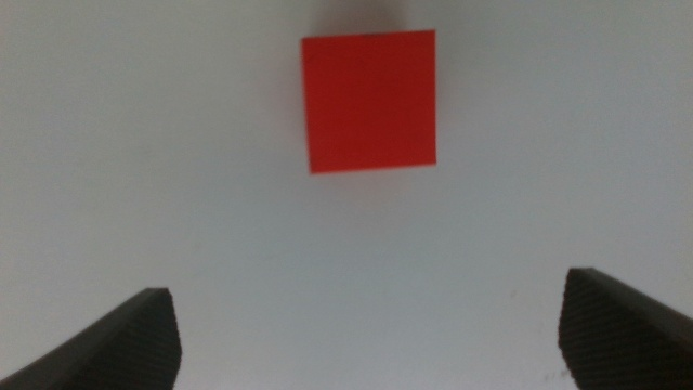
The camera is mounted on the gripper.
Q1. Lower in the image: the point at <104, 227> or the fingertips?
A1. the fingertips

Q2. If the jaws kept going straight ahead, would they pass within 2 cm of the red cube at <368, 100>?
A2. no

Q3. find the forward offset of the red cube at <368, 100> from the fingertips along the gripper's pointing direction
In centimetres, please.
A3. 7.9 cm

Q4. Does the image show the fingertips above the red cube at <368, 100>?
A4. no

